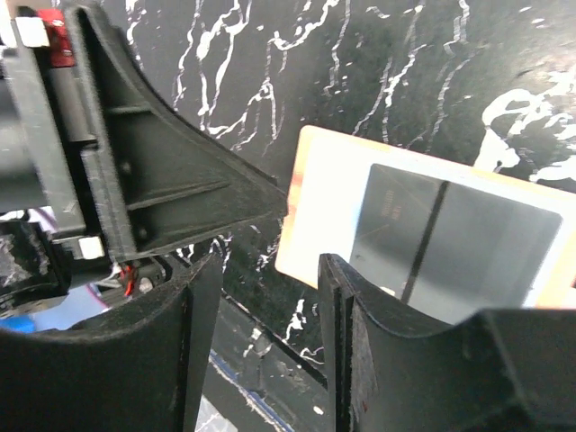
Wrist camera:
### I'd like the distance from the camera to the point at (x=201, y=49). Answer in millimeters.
Roughly 274 mm.

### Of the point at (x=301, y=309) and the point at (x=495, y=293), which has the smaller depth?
The point at (x=495, y=293), by the look of it.

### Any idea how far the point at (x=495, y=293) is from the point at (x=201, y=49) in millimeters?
approx 262 mm

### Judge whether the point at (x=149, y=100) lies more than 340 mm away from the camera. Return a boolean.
false

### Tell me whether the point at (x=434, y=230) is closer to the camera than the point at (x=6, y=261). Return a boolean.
true

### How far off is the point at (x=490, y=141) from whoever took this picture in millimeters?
171 mm.

